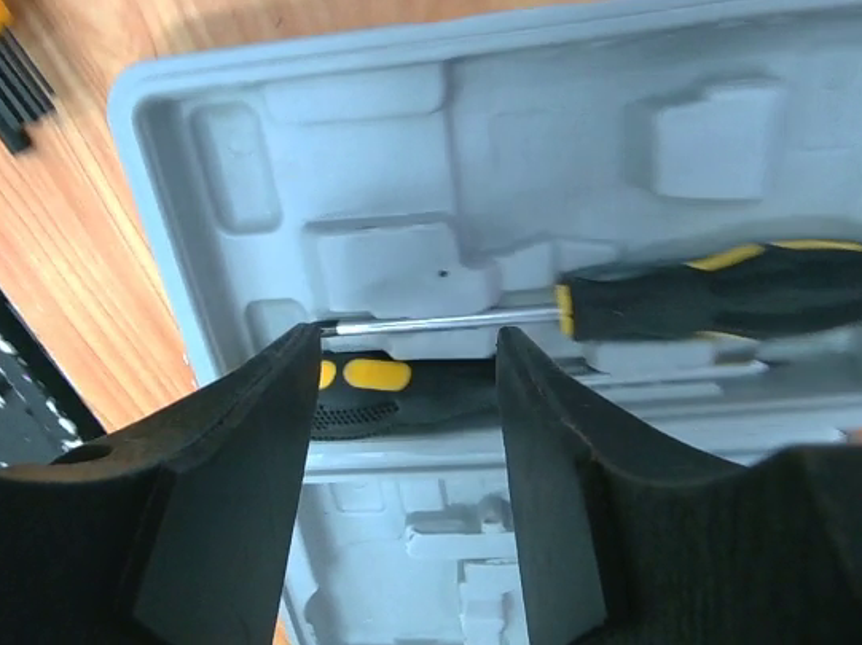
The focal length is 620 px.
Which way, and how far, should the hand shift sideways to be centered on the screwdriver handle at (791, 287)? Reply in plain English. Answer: About 9.5cm to the right.
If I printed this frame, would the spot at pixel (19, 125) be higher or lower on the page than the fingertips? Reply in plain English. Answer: The spot at pixel (19, 125) is higher in the frame.
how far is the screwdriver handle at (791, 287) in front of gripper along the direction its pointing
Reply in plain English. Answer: 1.1cm.
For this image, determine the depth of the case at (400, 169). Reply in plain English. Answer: Depth: 16.5cm.
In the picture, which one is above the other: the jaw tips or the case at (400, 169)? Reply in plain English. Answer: In the picture, the case at (400, 169) is above the jaw tips.
